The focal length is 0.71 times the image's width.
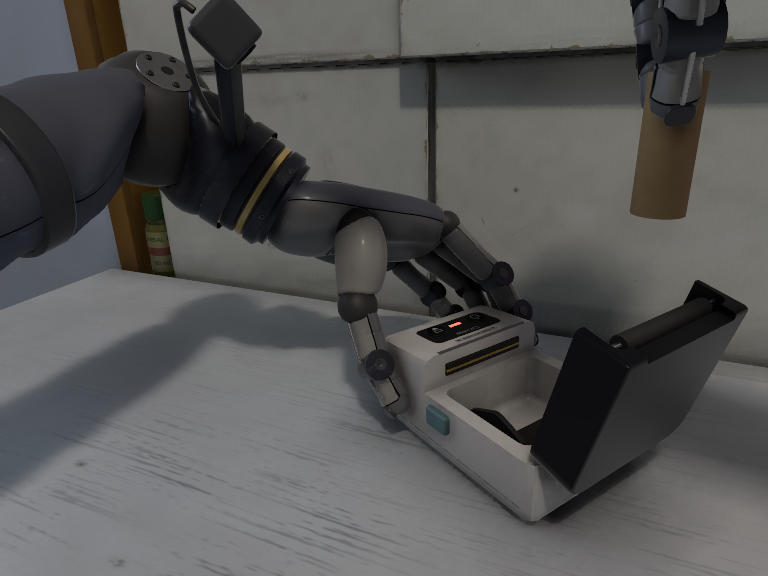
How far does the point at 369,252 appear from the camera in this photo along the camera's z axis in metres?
0.299

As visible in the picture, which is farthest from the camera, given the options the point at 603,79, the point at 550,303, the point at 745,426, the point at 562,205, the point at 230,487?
the point at 550,303

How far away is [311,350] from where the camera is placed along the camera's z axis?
41.1 centimetres

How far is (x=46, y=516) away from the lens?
0.860 ft

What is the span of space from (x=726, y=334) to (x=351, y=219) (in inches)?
7.32

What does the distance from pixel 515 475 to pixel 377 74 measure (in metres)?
0.306

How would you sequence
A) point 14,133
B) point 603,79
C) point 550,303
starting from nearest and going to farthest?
point 14,133 < point 603,79 < point 550,303

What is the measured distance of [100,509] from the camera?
0.265m

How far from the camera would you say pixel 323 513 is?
0.846 feet

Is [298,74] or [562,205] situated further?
[298,74]

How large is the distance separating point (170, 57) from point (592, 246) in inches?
11.63

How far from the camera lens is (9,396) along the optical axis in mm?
365

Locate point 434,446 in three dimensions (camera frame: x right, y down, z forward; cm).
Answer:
(2.7, 8.4, 29.3)

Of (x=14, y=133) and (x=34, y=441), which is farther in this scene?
(x=34, y=441)

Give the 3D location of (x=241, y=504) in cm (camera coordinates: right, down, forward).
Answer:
(-6.8, 10.3, 26.5)

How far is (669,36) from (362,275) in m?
0.177

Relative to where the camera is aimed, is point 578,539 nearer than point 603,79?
Yes

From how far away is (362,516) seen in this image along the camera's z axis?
25.5cm

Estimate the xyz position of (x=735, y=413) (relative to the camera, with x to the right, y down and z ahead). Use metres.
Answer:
(0.202, 0.072, 0.320)

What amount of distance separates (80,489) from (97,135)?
0.570 ft

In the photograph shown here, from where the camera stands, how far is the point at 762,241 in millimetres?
349

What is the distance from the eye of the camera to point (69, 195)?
238 mm

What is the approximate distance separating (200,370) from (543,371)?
0.759 feet
